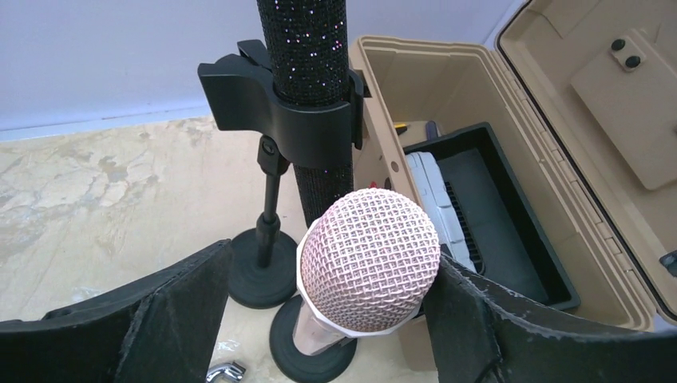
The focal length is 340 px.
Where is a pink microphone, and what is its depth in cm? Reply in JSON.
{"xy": [367, 251], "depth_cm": 9.9}
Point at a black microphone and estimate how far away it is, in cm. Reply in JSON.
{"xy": [304, 23], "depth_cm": 14.2}
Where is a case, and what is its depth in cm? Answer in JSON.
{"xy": [570, 89], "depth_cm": 45.8}
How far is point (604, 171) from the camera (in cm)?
42.2
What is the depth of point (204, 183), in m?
0.501
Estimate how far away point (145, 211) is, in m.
0.460
